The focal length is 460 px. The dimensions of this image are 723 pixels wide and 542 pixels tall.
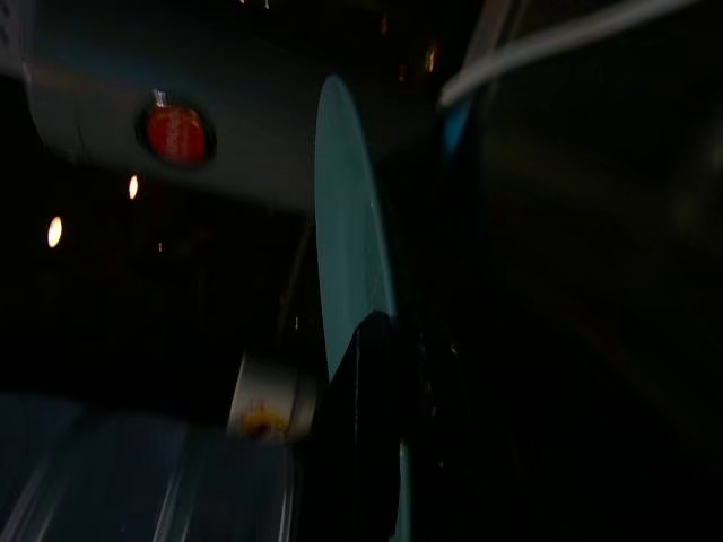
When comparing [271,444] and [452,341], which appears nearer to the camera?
[452,341]

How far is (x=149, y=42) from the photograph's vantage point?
284 millimetres

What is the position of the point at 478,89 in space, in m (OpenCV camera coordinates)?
(0.078, -0.121, 0.316)

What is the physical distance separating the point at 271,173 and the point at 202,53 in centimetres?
8.6

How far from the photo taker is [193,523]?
15.61 inches

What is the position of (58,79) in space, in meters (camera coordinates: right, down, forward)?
(-0.183, -0.112, 0.276)

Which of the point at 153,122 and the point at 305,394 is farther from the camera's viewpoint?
the point at 305,394

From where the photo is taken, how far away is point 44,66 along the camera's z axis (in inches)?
10.73

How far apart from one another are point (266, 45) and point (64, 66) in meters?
0.123

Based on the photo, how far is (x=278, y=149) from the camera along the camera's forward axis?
0.995ft

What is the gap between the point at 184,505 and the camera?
0.408 m

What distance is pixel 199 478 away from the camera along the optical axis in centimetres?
43.7

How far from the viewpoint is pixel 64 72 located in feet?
0.904

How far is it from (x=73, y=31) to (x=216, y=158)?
0.105m

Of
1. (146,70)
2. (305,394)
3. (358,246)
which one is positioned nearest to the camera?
(358,246)

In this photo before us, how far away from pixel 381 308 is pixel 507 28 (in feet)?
0.958

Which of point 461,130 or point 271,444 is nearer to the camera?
point 461,130

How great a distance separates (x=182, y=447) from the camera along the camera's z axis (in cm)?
46.0

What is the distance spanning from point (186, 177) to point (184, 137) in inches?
1.05

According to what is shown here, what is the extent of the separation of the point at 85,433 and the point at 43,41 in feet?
1.131

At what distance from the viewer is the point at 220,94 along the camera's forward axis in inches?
11.58

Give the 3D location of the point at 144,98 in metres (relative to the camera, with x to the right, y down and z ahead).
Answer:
(-0.136, -0.104, 0.284)

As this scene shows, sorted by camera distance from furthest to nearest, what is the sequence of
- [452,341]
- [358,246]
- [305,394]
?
[305,394] → [358,246] → [452,341]
